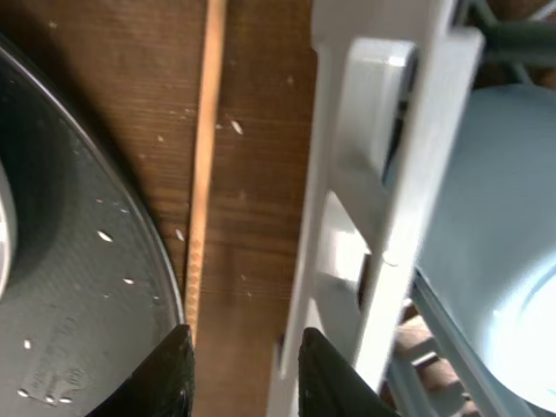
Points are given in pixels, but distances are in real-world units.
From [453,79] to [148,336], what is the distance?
0.666 feet

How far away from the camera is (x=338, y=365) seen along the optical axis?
7.2 centimetres

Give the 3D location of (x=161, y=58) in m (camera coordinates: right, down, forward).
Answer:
(-0.049, -0.063, 0.152)

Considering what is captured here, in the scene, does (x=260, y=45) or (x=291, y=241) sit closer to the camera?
(x=260, y=45)

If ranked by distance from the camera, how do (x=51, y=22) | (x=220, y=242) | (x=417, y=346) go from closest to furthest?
(x=51, y=22), (x=220, y=242), (x=417, y=346)

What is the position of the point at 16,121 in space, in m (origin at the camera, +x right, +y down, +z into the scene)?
(-0.117, -0.039, 0.156)

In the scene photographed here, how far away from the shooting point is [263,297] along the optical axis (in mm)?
204

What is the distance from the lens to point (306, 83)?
6.25 inches

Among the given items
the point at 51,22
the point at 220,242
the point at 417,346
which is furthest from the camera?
the point at 417,346

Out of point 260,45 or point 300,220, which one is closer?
point 260,45

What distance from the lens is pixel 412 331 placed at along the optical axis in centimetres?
21.2

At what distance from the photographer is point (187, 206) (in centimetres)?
18.1

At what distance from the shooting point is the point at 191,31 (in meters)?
0.15

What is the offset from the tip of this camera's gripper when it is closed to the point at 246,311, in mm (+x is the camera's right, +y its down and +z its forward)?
(-8, 22, 113)

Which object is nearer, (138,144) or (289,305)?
(138,144)

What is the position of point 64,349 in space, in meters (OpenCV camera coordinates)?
(-0.128, 0.085, 0.213)

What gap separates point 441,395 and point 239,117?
0.622ft

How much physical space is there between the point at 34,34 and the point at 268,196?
122 mm

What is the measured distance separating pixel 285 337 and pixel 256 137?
111 mm

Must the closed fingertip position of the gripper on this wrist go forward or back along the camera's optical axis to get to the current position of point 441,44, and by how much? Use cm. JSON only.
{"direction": "back", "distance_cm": 3.5}

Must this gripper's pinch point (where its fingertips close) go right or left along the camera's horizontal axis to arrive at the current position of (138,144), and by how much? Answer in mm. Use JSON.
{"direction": "left", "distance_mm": 54}

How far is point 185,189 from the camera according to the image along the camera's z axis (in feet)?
0.58

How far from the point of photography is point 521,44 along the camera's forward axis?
12.2 cm

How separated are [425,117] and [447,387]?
8.18 inches

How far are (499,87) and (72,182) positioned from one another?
18.3 cm

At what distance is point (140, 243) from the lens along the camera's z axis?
184mm

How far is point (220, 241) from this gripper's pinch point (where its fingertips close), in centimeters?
9.9
